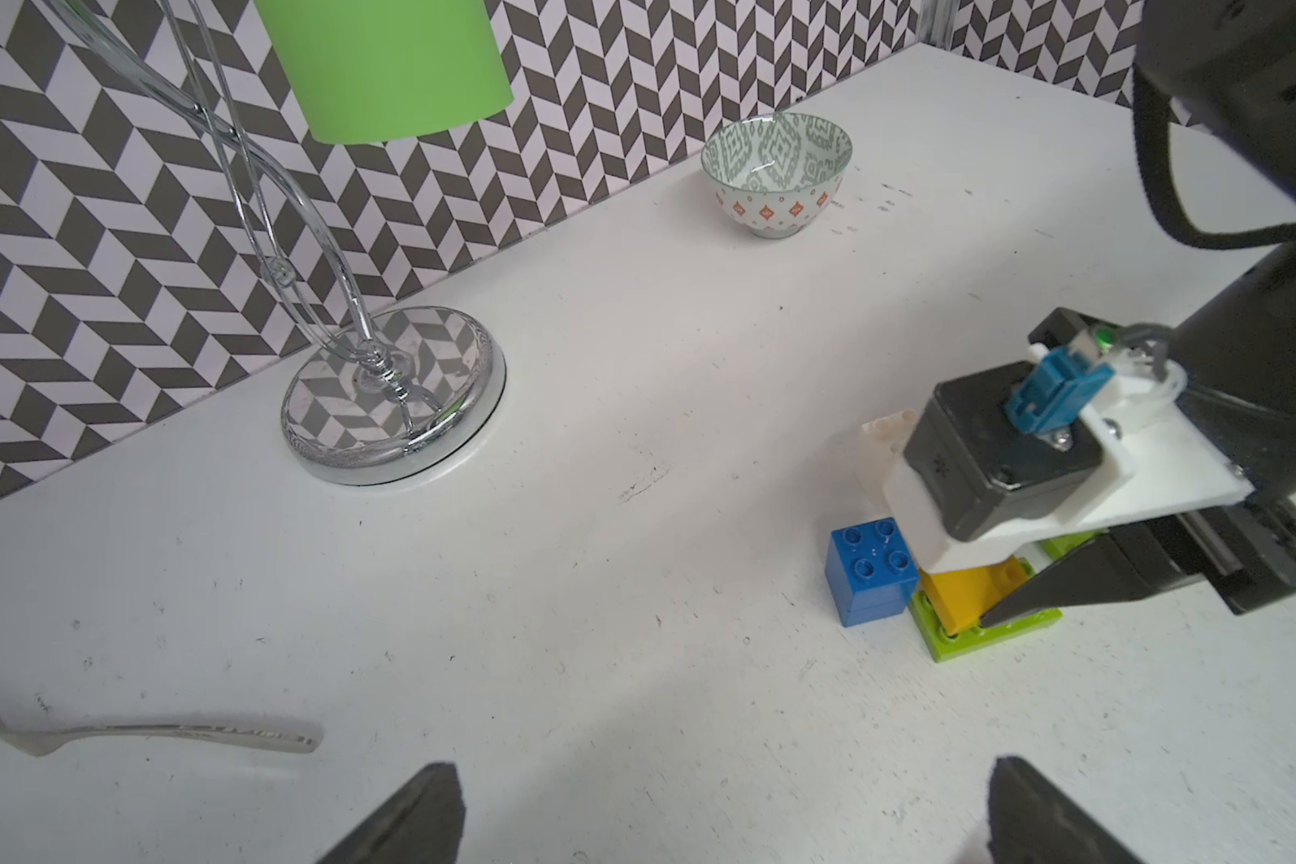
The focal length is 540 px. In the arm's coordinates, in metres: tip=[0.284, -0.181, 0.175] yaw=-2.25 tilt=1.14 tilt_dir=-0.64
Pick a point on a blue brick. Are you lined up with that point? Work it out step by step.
Blue brick: at (873, 574)
Spot straight below the gripper: (728, 852)
Error right in the picture ~ 0.070 m
Error up in the picture ~ 0.093 m
Picture right, in the arm's axes = (cos(yaw), sin(yaw)) = (cos(-2.25), sin(-2.25)) = (-0.628, -0.778)
Picture up, in the arm's axes = (-sin(yaw), cos(yaw)) = (0.778, -0.628)
Move = error right * picture right + error up * picture up = 0.070 * (-0.628, -0.778) + 0.093 * (0.778, -0.628) = (0.028, -0.113) m
Goal = tip + move = (0.284, -0.181) + (0.028, -0.113) = (0.312, -0.294) m
Length of the move = sqrt(0.028**2 + (-0.113)**2) = 0.116 m
Lined up (within 0.02 m)? 0.116 >= 0.02, so no
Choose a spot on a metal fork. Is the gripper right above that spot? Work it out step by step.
Metal fork: at (293, 743)
Spot straight below the gripper: (728, 852)
Error right in the picture ~ -0.199 m
Error up in the picture ~ 0.041 m
Picture right, in the arm's axes = (cos(yaw), sin(yaw)) = (cos(-2.25), sin(-2.25)) = (-0.628, -0.778)
Picture up, in the arm's axes = (-sin(yaw), cos(yaw)) = (0.778, -0.628)
Move = error right * picture right + error up * picture up = -0.199 * (-0.628, -0.778) + 0.041 * (0.778, -0.628) = (0.157, 0.129) m
Goal = tip + move = (0.284, -0.181) + (0.157, 0.129) = (0.441, -0.052) m
Length of the move = sqrt(0.157**2 + 0.129**2) = 0.203 m
Lined up (within 0.02 m)? 0.203 >= 0.02, so no
